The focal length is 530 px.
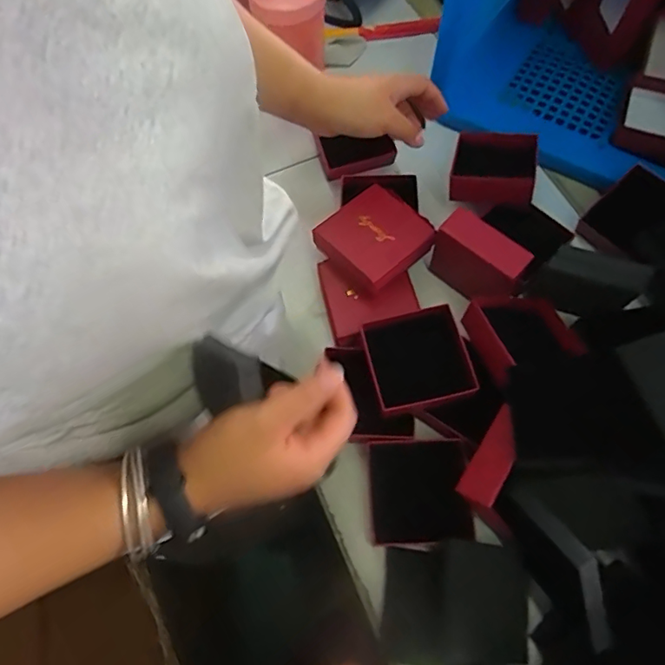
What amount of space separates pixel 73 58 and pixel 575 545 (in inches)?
15.89

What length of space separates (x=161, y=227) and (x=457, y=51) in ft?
1.67

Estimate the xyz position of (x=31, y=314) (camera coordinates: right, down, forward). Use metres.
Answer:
(-0.109, -0.007, 0.191)

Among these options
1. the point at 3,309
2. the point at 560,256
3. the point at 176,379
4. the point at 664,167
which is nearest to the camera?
the point at 3,309

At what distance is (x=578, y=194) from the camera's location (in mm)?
639

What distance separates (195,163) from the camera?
246mm

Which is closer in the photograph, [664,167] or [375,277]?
[375,277]

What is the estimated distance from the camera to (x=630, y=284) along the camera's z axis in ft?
1.65

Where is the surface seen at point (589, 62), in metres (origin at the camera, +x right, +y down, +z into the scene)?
(0.344, -0.364, 0.704)

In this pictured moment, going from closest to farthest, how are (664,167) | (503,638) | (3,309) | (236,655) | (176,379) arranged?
1. (3,309)
2. (176,379)
3. (503,638)
4. (664,167)
5. (236,655)

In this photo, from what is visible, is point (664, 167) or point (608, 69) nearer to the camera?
point (664, 167)

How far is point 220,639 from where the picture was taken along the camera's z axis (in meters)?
1.14

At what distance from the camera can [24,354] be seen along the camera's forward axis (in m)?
0.20

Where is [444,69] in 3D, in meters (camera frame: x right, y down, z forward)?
(0.131, -0.308, 0.610)

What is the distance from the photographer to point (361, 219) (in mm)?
548

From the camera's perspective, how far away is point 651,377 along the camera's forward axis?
1.263 feet

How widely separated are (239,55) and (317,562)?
3.715ft

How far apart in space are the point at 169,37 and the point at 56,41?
0.05 m

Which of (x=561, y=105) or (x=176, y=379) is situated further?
(x=561, y=105)

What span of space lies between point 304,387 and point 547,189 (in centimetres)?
48.1

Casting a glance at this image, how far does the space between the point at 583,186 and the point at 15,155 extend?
0.63 metres

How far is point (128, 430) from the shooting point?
35.4cm

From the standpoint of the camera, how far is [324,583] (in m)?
1.18
